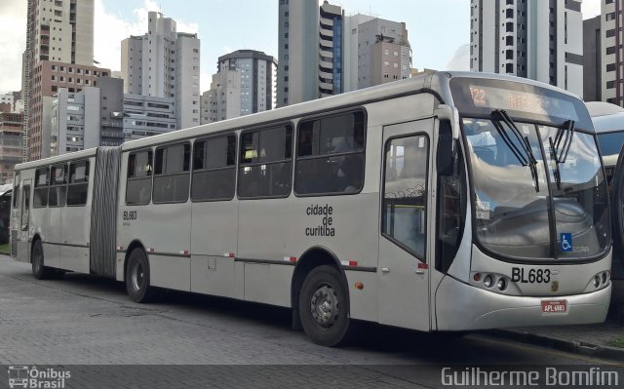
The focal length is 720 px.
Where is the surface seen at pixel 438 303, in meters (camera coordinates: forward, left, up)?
(7.37, -1.30, -1.12)

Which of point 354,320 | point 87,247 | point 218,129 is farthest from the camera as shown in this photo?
point 87,247

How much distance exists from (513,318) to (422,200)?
1526 mm

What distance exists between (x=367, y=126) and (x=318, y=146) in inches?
38.5

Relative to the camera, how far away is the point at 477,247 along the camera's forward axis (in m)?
7.26

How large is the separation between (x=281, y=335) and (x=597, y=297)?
431 cm

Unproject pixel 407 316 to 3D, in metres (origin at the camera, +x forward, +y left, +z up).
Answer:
(7.77, -1.03, -1.32)

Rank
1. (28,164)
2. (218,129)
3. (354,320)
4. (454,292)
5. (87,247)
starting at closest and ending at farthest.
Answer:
1. (454,292)
2. (354,320)
3. (218,129)
4. (87,247)
5. (28,164)

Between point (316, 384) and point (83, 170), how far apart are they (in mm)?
11577

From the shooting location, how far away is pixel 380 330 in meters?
9.76

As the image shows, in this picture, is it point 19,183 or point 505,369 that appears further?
point 19,183

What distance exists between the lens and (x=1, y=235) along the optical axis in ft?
132

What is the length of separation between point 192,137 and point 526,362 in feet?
22.4

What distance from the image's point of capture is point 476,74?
314 inches

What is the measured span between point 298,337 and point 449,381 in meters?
3.10

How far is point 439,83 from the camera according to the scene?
25.3ft

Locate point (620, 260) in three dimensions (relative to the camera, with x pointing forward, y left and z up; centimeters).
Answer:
(1050, -452, -97)

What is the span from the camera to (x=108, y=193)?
15.6 m

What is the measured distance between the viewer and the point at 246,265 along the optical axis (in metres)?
10.8

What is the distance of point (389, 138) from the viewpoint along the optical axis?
8320 mm

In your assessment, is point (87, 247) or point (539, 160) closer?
point (539, 160)

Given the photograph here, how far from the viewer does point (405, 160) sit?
26.6 ft

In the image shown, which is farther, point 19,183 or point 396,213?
point 19,183
